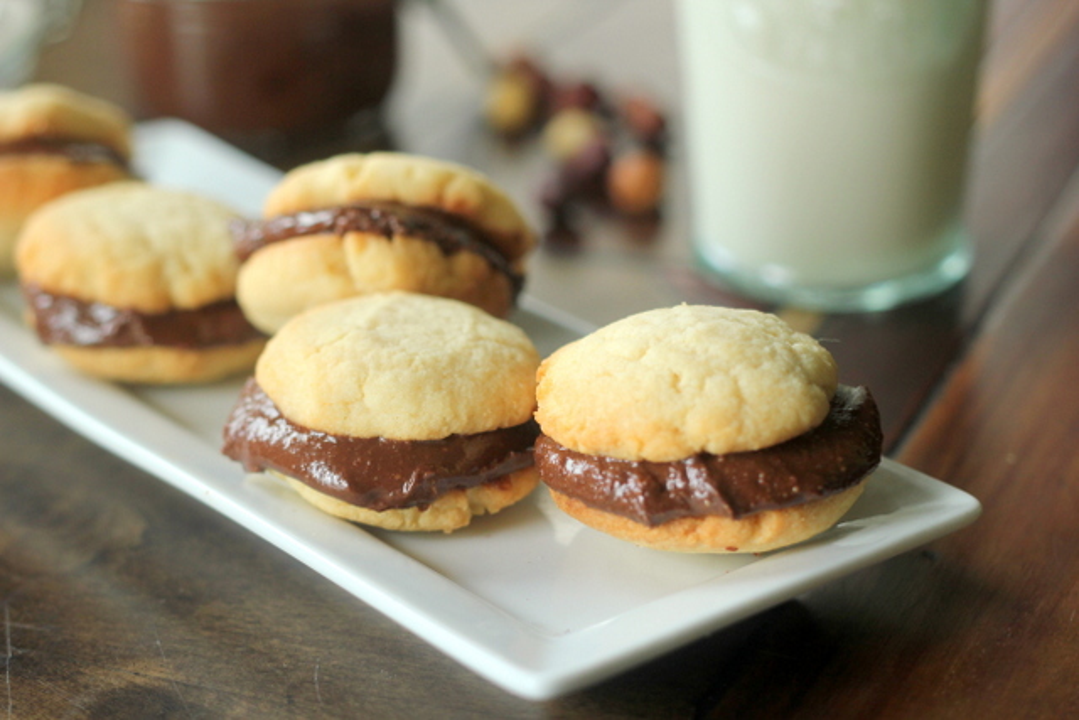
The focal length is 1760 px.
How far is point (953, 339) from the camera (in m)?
0.388
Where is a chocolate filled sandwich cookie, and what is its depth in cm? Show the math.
Location: (702, 430)
Opposite edges: (536, 417), (880, 447)
Span in pixels = √((880 − 536)² + (447 − 417)²) = 345 px
Physical span ≈ 5.6 cm
Distance from the camera = focal length × physical span ÷ span in pixels = 1760 × 5.6 ÷ 345 = 28.6 cm
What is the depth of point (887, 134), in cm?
38.5
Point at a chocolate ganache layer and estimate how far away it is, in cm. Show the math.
Location: (725, 474)
Opposite edges: (547, 484), (880, 451)
Span in pixels = √((880 − 547)² + (484 − 451)²) = 335 px
Physical span ≈ 5.4 cm
Distance from the camera = focal length × physical span ÷ span in pixels = 1760 × 5.4 ÷ 335 = 28.4 cm
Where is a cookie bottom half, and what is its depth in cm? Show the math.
Location: (719, 528)
Opposite edges: (563, 511), (837, 521)
Span in pixels = √((837 − 563)² + (521 − 511)²) = 274 px
Physical span ≈ 4.4 cm
Distance from the camera = focal length × physical span ÷ span in pixels = 1760 × 4.4 ÷ 274 = 28.3 cm
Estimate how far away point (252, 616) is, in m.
0.303
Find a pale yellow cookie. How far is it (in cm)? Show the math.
Location: (685, 386)
Opposite edges: (540, 397), (833, 373)
Span in pixels = √((833 − 540)² + (397 − 373)²) = 294 px
Physical span ≈ 4.8 cm
Distance from the camera = focal length × physical span ÷ span in pixels = 1760 × 4.8 ÷ 294 = 28.7 cm
